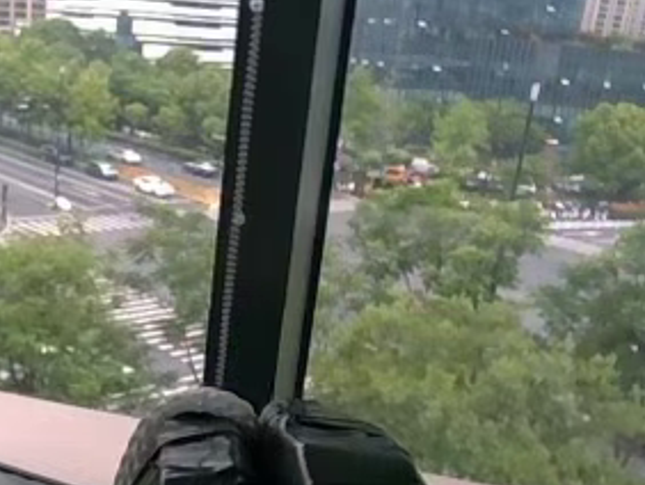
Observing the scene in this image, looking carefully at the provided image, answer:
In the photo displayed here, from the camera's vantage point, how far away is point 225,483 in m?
0.075

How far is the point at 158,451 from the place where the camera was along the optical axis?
0.082 m

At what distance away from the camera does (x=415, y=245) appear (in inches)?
35.02

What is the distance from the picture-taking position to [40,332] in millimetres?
1008

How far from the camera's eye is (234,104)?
0.671 m

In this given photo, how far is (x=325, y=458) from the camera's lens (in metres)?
0.077

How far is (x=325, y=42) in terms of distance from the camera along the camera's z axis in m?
0.669

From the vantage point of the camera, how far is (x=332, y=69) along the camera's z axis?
71.0 cm
